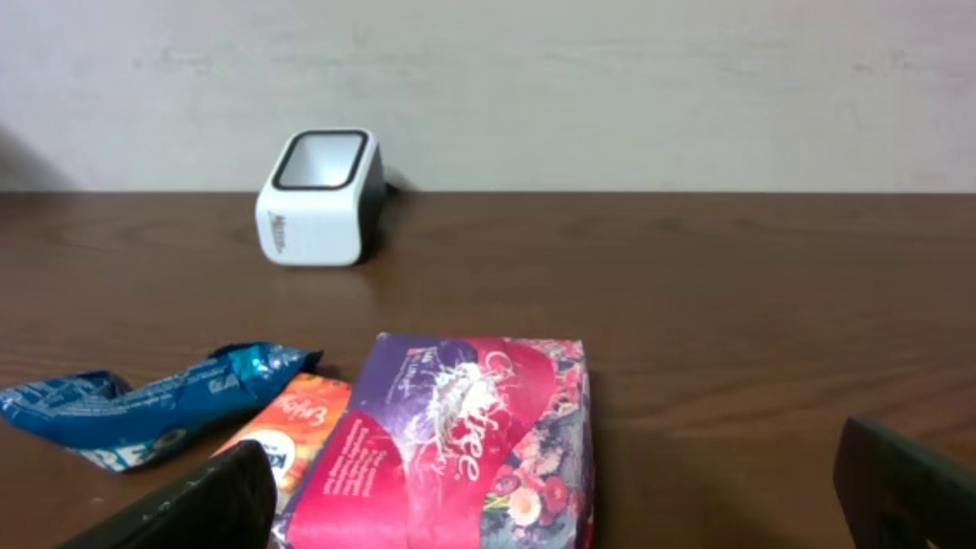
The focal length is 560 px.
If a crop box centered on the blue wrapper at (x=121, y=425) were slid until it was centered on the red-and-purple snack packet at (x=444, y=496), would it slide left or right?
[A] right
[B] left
A
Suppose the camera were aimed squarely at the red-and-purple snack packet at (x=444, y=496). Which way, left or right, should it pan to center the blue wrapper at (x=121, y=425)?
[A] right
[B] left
B
